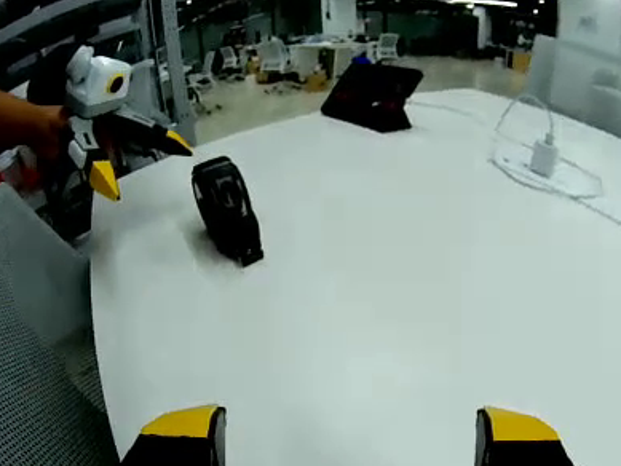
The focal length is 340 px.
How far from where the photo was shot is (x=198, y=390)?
0.21 m

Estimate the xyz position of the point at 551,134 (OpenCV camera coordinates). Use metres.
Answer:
(0.355, -0.153, 0.398)

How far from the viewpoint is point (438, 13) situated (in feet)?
14.86

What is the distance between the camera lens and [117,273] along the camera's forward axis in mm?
330

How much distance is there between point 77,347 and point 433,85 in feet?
13.41

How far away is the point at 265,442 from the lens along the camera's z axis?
0.581 ft

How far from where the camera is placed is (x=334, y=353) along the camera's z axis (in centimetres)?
22.9

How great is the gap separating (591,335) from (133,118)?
559 mm

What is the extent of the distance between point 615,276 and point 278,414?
348 millimetres

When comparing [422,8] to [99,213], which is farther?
[422,8]

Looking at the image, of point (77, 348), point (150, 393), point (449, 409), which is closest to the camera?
point (449, 409)

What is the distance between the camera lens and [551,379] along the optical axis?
18.0 cm

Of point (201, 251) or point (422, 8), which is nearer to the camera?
point (201, 251)

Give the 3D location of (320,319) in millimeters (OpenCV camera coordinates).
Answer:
(7, 67, 256)

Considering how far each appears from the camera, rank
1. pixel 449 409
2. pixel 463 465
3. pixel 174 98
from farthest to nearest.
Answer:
pixel 174 98, pixel 449 409, pixel 463 465

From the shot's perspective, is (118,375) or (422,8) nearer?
(118,375)

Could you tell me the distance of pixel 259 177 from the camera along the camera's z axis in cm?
46.9

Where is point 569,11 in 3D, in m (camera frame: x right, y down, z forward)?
(3.207, -2.958, 2.697)

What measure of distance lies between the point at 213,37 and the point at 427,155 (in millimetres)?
5573

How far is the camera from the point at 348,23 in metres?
4.55

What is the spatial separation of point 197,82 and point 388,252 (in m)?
4.58

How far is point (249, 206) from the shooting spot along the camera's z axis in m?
0.34

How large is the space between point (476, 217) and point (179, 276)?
1.061 ft
